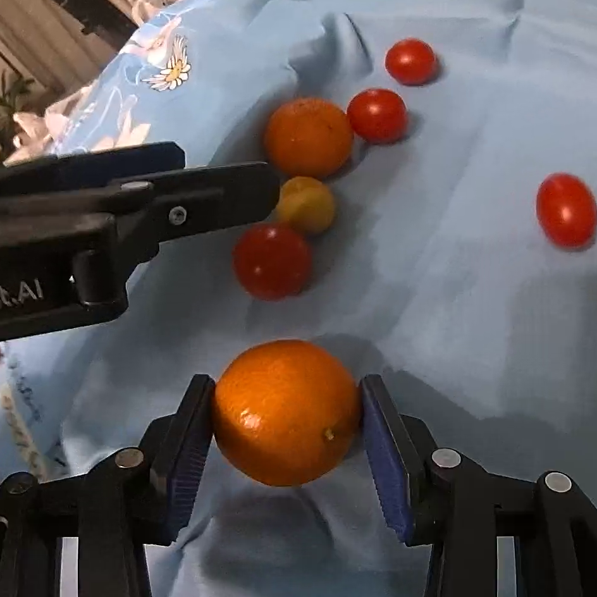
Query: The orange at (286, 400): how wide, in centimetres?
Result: 4.1cm
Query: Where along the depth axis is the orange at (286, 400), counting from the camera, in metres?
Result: 0.098m
